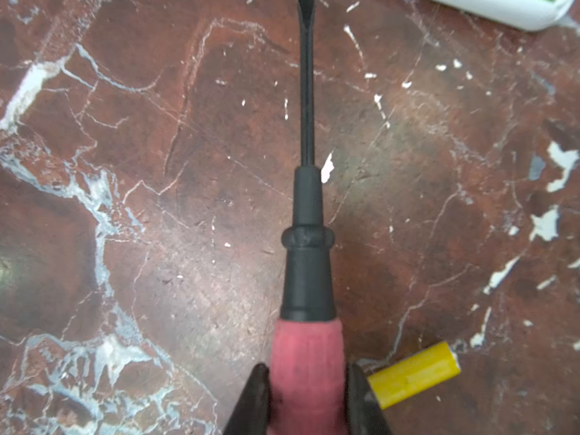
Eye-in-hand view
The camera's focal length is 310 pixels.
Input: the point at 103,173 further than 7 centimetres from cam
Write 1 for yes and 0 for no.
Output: 1
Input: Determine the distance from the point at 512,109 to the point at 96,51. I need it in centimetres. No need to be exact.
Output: Roughly 18 centimetres.
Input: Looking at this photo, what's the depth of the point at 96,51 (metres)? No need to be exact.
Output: Roughly 0.14 metres.
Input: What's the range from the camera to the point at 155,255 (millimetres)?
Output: Roughly 135 millimetres.
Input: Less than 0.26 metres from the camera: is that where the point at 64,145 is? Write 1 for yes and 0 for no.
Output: 1
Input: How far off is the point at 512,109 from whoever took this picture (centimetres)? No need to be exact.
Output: Roughly 11 centimetres.
